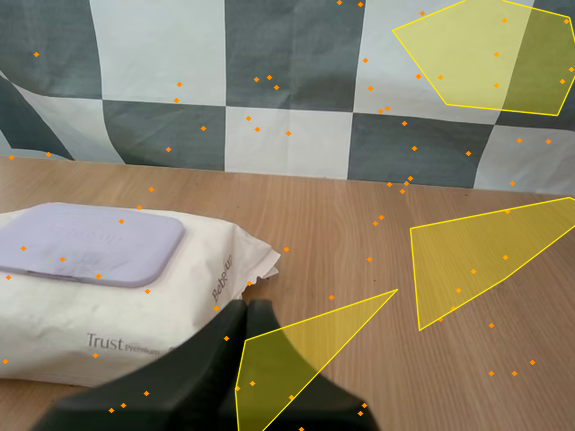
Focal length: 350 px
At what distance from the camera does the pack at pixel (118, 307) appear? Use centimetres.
18.2 cm.
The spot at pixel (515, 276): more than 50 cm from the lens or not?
No.
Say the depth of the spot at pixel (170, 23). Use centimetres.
39.3 cm.
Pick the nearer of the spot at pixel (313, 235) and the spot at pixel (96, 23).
The spot at pixel (313, 235).
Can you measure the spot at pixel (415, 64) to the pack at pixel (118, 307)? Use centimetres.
36.1 cm.
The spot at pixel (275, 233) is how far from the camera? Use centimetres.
34.2 cm.
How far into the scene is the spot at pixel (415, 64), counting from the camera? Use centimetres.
37.0 cm.
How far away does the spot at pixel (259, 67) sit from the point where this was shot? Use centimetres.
40.4 cm.
